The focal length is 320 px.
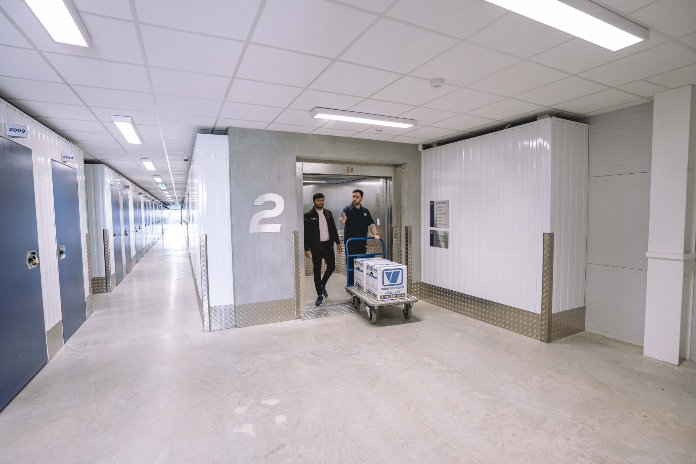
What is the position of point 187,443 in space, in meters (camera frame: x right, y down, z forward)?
(-1.20, 1.58, 2.42)

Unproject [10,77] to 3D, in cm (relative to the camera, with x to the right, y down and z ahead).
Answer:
(-307, -140, 294)

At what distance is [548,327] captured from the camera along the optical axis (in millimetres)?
4281

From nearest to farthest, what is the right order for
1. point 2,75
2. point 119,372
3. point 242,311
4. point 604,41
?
point 604,41
point 2,75
point 119,372
point 242,311

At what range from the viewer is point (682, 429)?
8.25 feet

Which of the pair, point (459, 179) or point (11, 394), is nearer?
point (11, 394)

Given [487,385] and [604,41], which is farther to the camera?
[487,385]

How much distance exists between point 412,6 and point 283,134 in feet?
11.1

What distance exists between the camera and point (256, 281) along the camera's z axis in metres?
5.05

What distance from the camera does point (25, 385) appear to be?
129 inches

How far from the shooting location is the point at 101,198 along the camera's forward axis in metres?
7.36

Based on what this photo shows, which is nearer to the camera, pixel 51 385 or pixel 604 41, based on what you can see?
pixel 604 41

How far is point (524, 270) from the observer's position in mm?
4551

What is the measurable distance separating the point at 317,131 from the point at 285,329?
10.2 feet

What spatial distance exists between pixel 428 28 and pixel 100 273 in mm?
8338

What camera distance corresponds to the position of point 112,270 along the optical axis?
7840 mm

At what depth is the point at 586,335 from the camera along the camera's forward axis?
4520 mm

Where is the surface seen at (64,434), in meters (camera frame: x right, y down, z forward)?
(-2.22, 1.58, 2.53)

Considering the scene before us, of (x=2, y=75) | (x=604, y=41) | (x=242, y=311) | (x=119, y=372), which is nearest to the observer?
(x=604, y=41)

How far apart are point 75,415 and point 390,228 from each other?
5.47 metres

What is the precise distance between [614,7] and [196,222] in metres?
6.92

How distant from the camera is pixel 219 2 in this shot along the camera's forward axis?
78.9 inches

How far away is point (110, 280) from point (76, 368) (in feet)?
15.5
